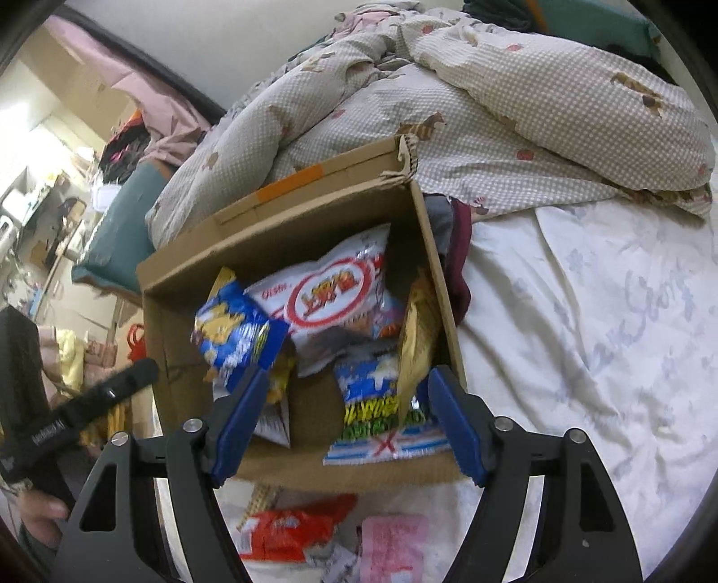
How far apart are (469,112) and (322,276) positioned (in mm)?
311

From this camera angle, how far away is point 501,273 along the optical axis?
0.725 feet

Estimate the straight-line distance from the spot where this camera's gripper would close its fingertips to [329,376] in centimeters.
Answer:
13.9

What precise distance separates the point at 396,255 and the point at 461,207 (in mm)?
90

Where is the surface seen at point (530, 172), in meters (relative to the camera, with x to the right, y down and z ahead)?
(0.214, -0.148, 0.249)

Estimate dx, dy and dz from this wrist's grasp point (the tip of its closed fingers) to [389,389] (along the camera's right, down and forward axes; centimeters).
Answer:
(2.8, 2.7, 5.5)

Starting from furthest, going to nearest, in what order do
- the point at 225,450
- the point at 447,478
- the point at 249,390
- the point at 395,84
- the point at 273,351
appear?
the point at 395,84
the point at 273,351
the point at 447,478
the point at 249,390
the point at 225,450

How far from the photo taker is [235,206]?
360 millimetres

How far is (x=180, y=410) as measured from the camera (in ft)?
0.79

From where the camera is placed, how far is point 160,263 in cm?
26.3

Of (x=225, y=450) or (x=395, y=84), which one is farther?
(x=395, y=84)

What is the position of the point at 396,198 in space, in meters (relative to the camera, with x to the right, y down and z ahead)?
(0.031, -0.064, 0.167)

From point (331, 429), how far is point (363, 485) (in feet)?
0.33

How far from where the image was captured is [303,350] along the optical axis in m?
0.21

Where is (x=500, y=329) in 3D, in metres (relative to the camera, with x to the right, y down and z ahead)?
(0.132, 0.027, 0.214)

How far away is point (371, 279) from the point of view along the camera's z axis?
0.19 meters

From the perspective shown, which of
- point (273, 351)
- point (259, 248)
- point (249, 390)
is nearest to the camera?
point (249, 390)

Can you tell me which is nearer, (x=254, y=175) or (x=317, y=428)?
(x=317, y=428)

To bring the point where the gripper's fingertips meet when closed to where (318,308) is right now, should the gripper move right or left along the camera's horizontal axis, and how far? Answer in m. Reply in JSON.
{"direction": "left", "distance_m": 0.021}

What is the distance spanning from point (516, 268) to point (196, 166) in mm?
601

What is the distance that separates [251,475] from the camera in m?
0.18

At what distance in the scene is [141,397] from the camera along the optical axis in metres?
1.22

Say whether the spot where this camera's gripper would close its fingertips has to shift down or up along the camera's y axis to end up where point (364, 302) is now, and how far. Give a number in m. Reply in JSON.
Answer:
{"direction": "up", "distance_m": 0.034}

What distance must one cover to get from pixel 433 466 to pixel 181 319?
29.0cm

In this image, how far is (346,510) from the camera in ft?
0.64

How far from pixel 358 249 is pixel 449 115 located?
27.4cm

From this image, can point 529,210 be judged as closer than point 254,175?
Yes
